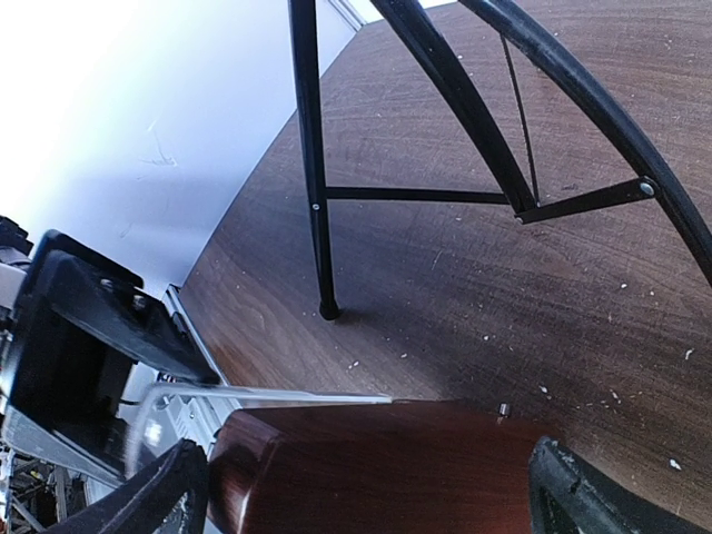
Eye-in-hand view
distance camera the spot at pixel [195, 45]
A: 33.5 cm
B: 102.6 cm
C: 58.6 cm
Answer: C
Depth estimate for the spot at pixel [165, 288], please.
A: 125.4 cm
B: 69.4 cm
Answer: B
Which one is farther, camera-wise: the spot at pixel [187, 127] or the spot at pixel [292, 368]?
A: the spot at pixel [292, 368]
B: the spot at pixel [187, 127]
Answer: B
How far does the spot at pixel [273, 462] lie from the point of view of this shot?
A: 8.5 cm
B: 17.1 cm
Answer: A
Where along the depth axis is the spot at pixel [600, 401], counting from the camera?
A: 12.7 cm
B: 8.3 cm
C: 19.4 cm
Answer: C
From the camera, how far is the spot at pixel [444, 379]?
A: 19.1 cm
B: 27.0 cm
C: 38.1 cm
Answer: B
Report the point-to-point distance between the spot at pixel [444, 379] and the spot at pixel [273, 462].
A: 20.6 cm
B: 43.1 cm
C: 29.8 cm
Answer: A
